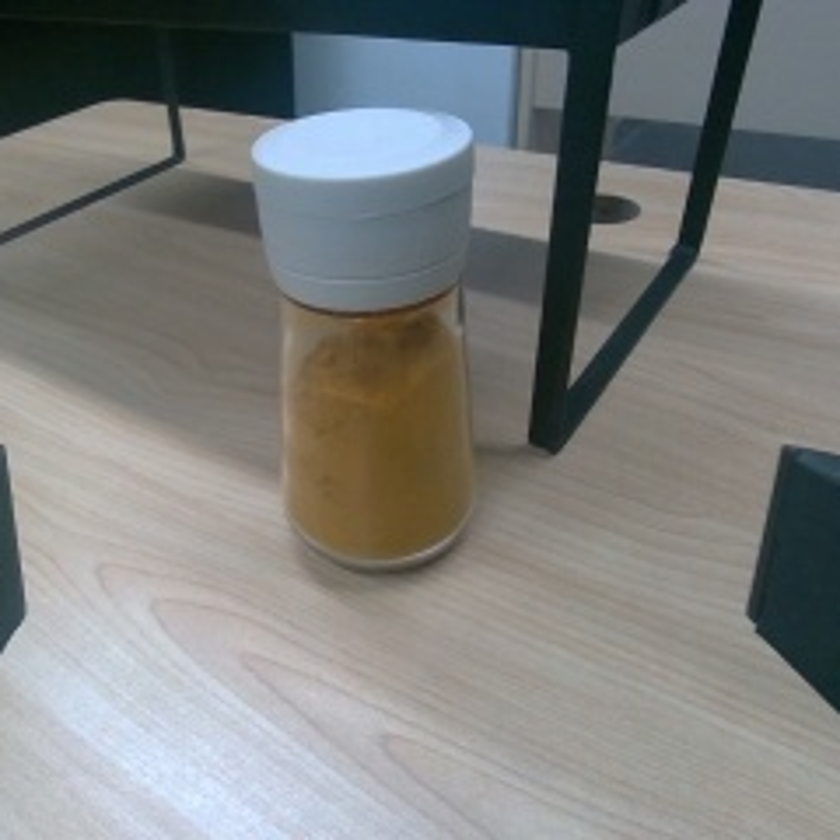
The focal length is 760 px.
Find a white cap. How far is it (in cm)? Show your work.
Position in the image: (362, 180)
Opposite edges: (260, 210), (467, 210)
Apparent size = 467 - 260 = 207 px
True size ~ 5.7 cm
Depth = focal length * true size / apparent size = 760 * 5.7 / 207 = 20.9 cm
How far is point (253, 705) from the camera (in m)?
0.24
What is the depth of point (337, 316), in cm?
22.3
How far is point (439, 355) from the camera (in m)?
0.24
